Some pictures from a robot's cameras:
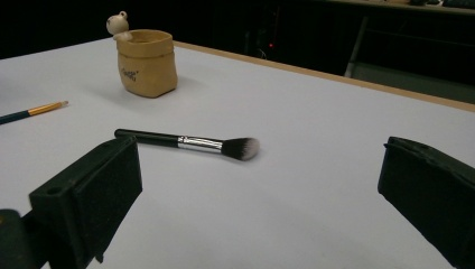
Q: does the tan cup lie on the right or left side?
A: left
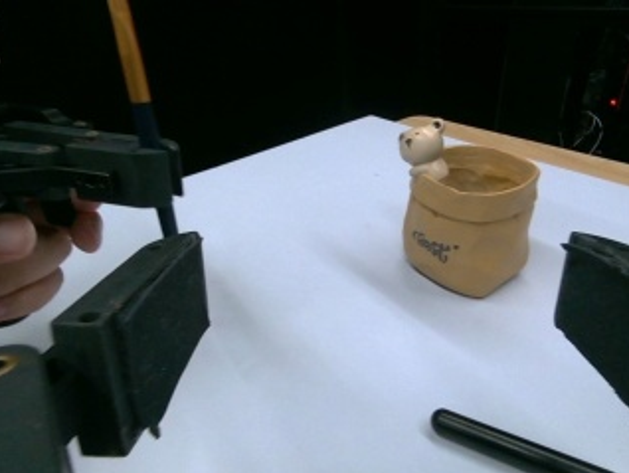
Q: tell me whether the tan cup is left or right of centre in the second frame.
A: right
